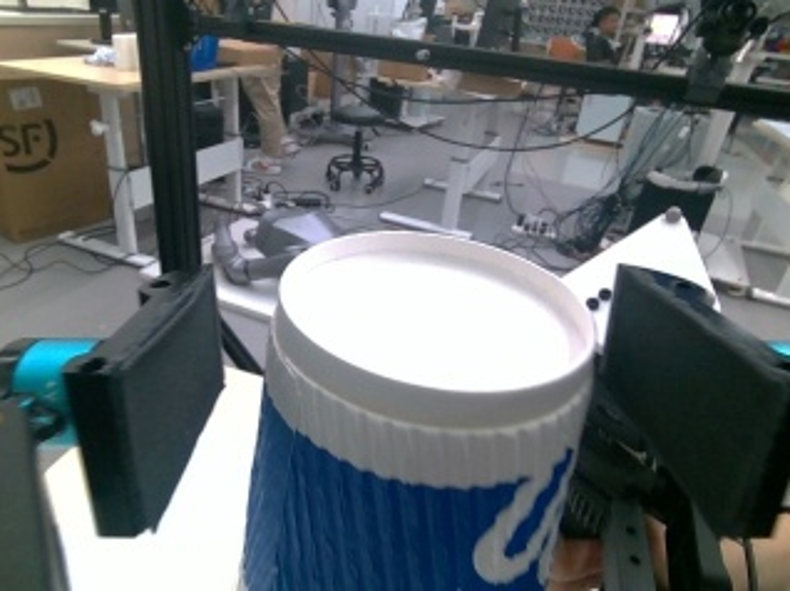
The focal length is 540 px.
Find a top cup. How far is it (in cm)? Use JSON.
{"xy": [423, 406], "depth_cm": 7.5}
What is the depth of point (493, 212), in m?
3.140
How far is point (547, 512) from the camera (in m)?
0.086
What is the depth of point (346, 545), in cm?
8.2
